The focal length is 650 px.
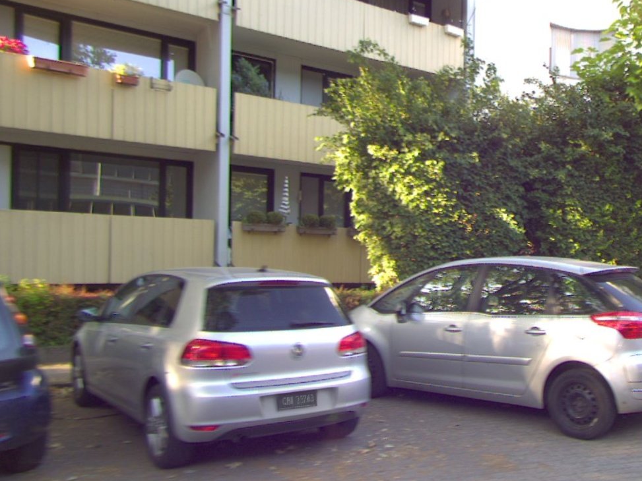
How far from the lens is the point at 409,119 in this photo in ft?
37.3

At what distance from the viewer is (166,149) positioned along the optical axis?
16201mm

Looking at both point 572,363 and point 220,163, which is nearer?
point 572,363

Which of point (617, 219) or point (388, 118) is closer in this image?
point (388, 118)

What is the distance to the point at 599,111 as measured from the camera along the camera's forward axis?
11841 millimetres

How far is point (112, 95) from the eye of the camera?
13.8m

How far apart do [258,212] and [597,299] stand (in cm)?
1020

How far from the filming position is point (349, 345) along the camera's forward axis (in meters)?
5.42

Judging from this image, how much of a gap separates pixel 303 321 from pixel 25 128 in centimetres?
1161

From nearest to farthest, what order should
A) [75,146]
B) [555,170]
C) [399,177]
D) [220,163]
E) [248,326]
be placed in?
[248,326] < [399,177] < [555,170] < [220,163] < [75,146]

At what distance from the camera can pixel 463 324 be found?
659 centimetres

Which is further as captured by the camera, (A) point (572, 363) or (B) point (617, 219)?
(B) point (617, 219)

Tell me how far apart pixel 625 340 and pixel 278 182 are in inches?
498

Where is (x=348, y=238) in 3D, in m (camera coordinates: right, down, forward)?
(0.71, -0.03, 16.24)

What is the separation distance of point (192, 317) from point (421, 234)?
6812 mm

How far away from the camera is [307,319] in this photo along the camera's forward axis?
520cm

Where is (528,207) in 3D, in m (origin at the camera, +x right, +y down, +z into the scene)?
(4.08, -0.63, 12.31)

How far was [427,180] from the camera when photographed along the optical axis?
11.2 metres

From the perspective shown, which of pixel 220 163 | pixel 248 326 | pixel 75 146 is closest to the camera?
pixel 248 326

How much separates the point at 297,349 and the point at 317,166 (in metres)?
13.1

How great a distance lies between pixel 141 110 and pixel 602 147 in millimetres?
9316

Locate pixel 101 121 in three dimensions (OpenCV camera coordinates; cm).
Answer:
(-418, -222, 1378)

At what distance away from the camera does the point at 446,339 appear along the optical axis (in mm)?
6795
